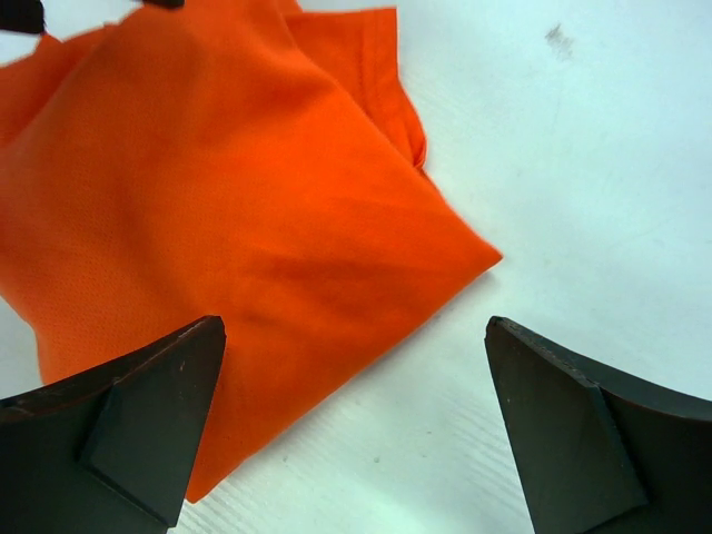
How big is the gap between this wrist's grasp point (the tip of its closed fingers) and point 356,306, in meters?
0.03

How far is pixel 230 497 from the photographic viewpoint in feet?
0.60

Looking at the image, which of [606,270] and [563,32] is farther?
[563,32]

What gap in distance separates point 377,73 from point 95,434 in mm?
197

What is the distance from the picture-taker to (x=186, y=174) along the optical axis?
170mm

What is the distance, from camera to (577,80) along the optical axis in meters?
0.24

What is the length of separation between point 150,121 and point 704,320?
260 mm

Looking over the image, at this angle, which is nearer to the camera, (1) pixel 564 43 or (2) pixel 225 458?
(2) pixel 225 458

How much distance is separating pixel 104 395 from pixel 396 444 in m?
0.14

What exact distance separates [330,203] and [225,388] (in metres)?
0.08

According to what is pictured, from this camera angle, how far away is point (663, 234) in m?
0.22

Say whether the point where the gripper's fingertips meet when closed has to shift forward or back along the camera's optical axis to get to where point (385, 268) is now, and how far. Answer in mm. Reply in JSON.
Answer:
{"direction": "forward", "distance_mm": 28}

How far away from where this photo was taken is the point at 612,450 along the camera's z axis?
7.4cm

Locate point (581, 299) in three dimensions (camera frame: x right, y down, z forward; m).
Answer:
(0.109, 0.016, 0.207)

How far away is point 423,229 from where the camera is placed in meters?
0.18

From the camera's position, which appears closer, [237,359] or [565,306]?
[237,359]

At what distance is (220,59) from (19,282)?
11.1cm

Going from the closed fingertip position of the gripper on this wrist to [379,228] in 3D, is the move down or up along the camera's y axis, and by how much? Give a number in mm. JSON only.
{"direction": "up", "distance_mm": 36}

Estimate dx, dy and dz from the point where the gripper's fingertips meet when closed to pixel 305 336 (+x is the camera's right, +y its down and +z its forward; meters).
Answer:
(-0.018, 0.007, 0.023)

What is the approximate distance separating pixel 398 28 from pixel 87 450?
251 millimetres

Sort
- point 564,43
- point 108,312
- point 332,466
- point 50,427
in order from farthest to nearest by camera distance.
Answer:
1. point 564,43
2. point 332,466
3. point 108,312
4. point 50,427

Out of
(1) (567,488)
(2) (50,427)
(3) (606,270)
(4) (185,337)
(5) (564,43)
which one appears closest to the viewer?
(2) (50,427)

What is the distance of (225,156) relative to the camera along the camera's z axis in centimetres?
17.3

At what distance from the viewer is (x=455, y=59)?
9.55 inches

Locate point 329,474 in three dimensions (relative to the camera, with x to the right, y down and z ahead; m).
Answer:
(-0.009, 0.089, 0.186)

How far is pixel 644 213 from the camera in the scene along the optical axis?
0.22 meters

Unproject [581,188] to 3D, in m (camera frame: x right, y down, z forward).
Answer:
(0.117, -0.039, 0.223)
